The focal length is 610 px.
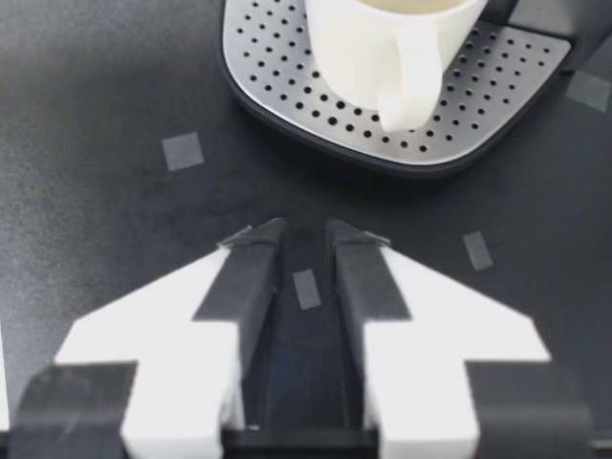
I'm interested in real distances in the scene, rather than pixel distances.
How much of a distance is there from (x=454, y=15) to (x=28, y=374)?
248 mm

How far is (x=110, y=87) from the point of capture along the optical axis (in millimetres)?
338

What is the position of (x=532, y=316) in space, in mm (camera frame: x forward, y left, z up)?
(303, -114, -39)

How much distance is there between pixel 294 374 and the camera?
11.60 inches

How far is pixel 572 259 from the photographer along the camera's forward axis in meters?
0.311

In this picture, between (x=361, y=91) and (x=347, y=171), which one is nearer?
(x=361, y=91)

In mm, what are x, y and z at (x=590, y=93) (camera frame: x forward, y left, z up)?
(338, -160, 81)

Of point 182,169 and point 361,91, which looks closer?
point 361,91

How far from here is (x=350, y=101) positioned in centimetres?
29.8

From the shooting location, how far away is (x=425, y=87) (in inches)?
8.70

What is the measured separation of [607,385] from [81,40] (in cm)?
33.3

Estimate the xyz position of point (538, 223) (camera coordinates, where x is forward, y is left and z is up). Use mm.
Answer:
(316, -122, 8)

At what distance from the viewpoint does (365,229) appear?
1.035 feet

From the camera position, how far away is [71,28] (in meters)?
0.348

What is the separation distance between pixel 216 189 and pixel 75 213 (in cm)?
7.4

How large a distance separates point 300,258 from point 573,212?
0.145 metres

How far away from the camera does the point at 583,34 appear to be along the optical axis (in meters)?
0.304

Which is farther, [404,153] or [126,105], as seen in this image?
[126,105]

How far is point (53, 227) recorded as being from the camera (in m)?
0.314

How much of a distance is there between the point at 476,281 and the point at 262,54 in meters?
0.157
